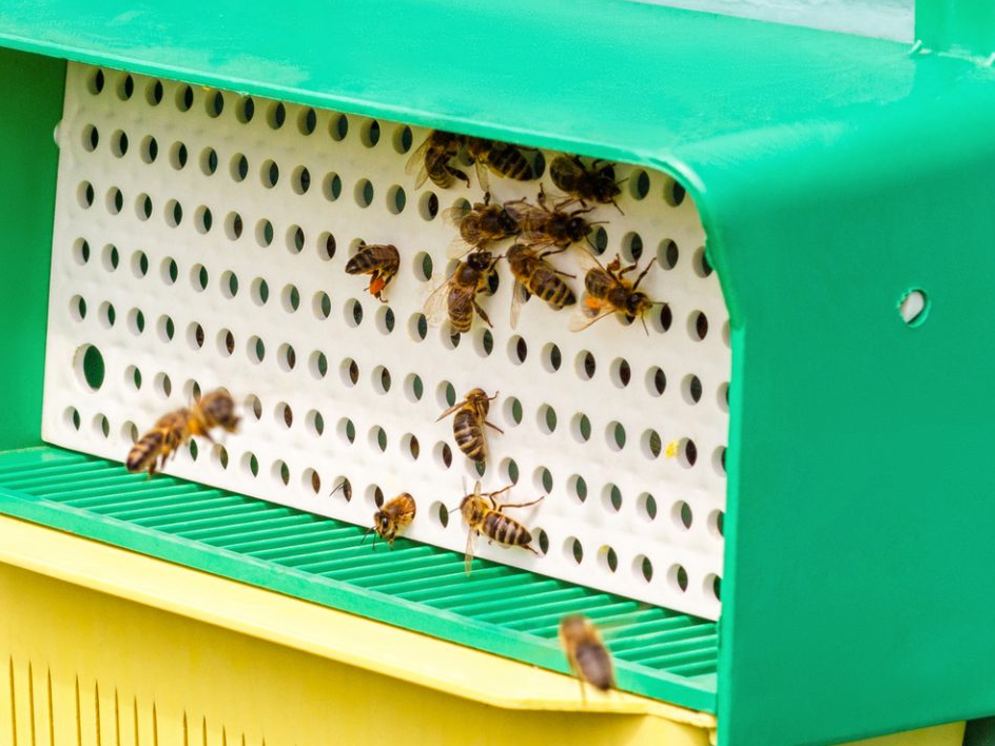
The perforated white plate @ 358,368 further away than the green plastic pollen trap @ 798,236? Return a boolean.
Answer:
True
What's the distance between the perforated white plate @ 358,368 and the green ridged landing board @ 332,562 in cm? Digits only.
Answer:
3.7
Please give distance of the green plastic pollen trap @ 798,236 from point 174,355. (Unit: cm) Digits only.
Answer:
15.1
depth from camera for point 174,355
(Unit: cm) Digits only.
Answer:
67.3
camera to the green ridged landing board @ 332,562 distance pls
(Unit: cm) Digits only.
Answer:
62.6
